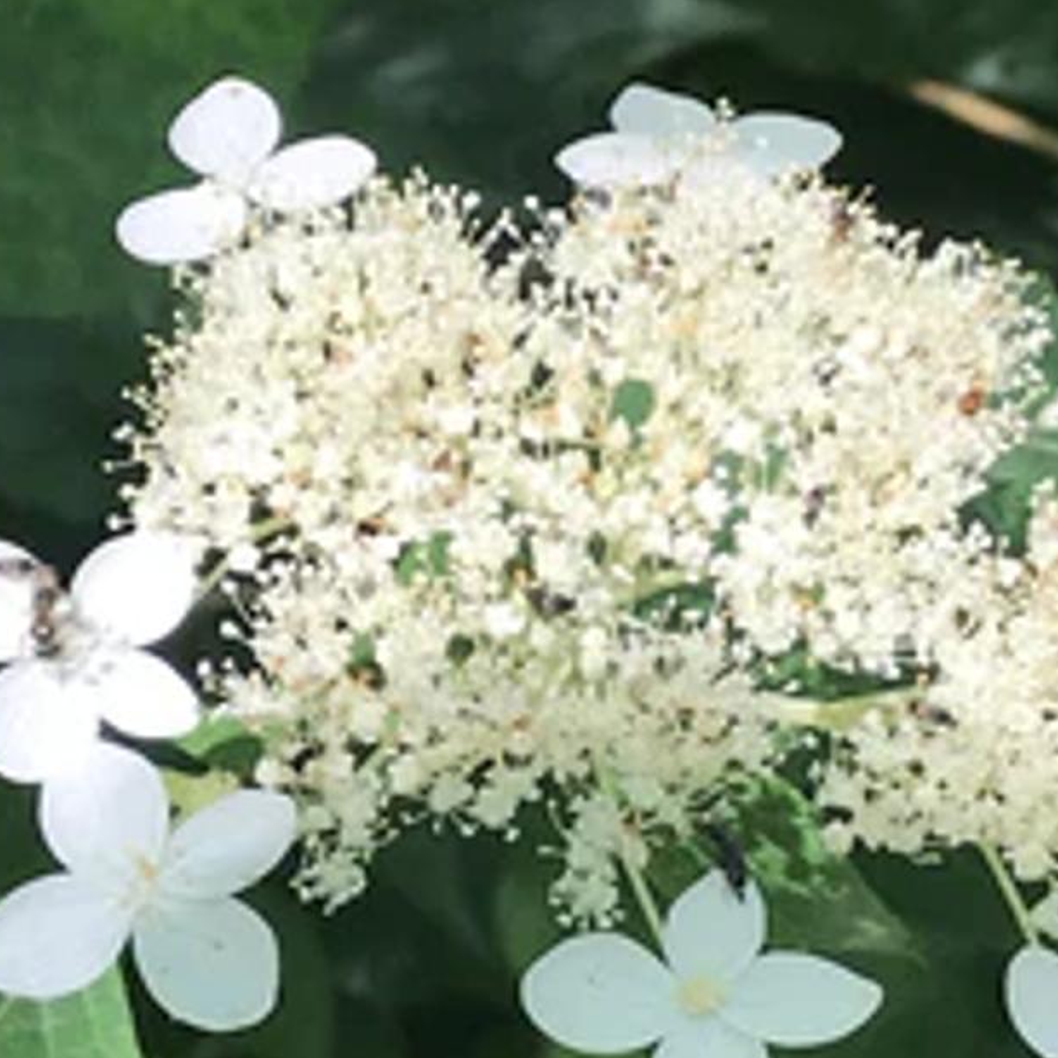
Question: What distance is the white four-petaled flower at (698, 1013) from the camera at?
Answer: 257 mm

